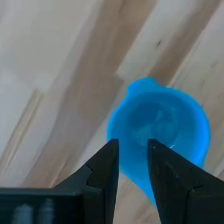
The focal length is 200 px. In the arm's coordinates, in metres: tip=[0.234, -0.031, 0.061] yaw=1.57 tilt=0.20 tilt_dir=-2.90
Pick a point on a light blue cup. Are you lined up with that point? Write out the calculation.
Light blue cup: at (160, 129)
Where the gripper would land: (132, 123)
Offset right in the image ≈ 0.024 m
Offset up in the image ≈ -0.005 m
Image right, in the arm's axes = (cos(yaw), sin(yaw)) = (cos(1.57), sin(1.57)) = (0.001, 1.000)
Image up, in the arm's axes = (-sin(yaw), cos(yaw)) = (-1.000, 0.001)
Move = offset right × image right + offset up × image up = 0.024 × (0.001, 1.000) + (-0.005) × (-1.000, 0.001) = (0.005, 0.024) m
Target = tip + move = (0.234, -0.031) + (0.005, 0.024) = (0.239, -0.007) m
Length of the move = √(0.005² + 0.024²) = 0.025 m
Lined up (within 0.02 m)? 0.025 ≥ 0.02, so no
